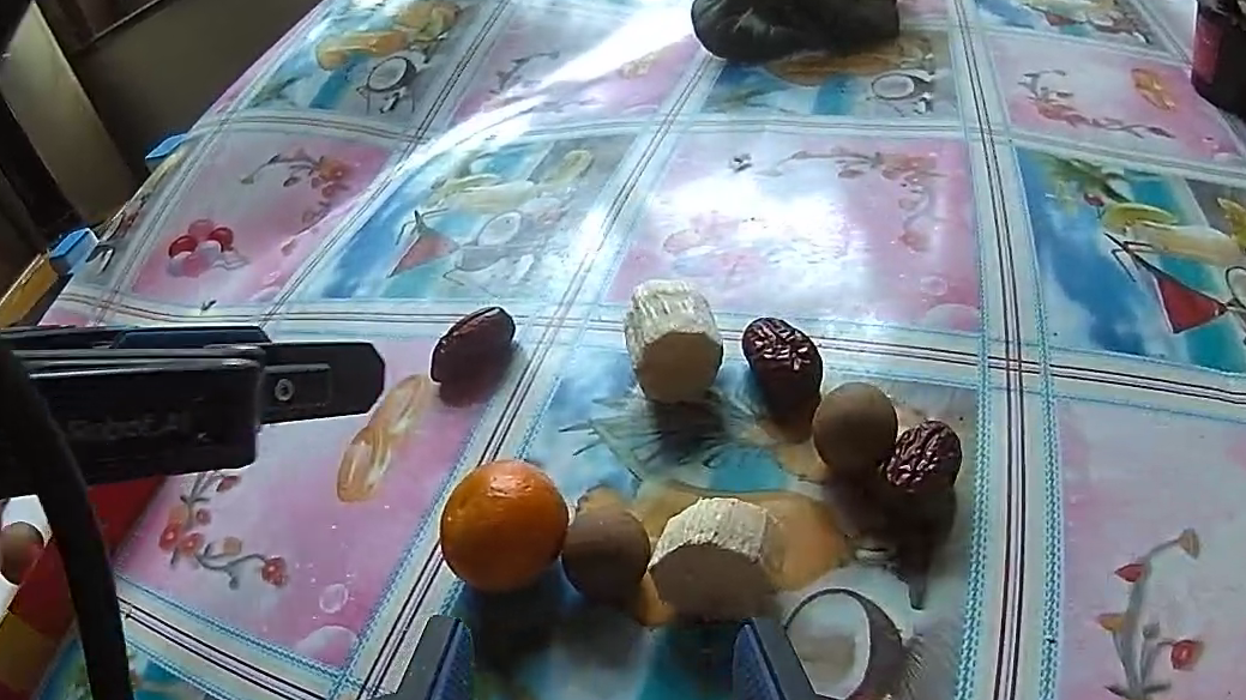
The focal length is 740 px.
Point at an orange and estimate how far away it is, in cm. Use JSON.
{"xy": [503, 523], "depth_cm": 17.2}
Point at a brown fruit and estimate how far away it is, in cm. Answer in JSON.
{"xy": [856, 426], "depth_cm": 17.4}
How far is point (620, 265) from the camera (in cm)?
26.4
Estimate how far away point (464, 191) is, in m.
0.33
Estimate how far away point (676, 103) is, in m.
0.34
